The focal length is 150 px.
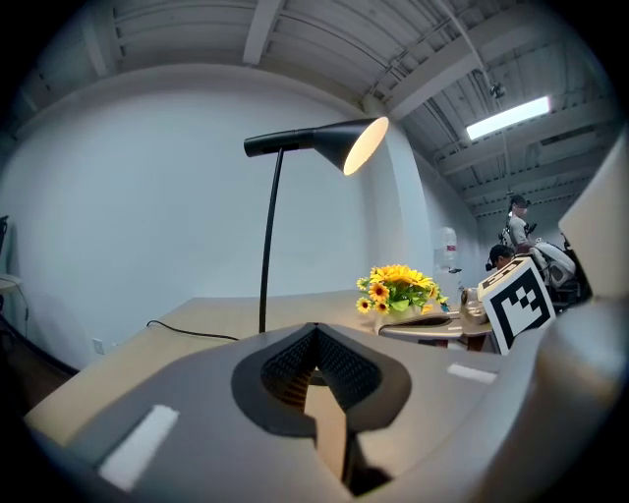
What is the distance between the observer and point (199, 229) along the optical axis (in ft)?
2.201

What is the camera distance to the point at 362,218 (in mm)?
1195

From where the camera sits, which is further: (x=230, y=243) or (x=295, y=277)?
(x=295, y=277)

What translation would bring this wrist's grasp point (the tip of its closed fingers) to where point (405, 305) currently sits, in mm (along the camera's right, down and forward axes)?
(173, 58, 150)

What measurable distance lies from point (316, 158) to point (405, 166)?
3.184 feet

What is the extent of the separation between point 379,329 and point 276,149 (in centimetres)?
39.0

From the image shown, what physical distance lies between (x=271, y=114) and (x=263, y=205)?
88.2 centimetres

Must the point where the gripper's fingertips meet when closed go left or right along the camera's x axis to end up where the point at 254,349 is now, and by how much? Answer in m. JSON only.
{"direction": "left", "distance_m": 0.038}

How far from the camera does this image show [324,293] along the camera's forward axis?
836 millimetres

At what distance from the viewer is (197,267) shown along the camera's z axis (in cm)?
64.5

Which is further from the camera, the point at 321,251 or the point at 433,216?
the point at 433,216

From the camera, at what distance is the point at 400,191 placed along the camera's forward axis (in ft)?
3.716

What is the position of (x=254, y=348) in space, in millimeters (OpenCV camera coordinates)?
(-31, 50, 64)

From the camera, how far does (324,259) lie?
97.8 centimetres

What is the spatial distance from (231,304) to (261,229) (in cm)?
44.3

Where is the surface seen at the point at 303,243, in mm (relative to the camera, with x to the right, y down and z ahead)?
(-74, -40, 926)

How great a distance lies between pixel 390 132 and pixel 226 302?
218.5 cm

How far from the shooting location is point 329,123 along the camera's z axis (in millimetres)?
1242

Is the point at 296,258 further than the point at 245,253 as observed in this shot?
Yes

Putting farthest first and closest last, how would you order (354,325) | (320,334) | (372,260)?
1. (372,260)
2. (354,325)
3. (320,334)

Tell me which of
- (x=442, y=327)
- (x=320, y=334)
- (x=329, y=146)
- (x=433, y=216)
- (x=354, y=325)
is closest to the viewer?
(x=320, y=334)

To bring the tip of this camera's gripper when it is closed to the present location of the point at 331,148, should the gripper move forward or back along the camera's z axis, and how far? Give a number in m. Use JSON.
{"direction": "forward", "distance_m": 0.149}

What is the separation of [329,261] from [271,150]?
0.791 m

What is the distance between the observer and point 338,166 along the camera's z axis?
28.6 centimetres

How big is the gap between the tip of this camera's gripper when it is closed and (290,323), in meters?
0.329

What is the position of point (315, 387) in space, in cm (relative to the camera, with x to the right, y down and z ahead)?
(0.1, 18.9, 15.9)

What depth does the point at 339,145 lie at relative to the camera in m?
0.245
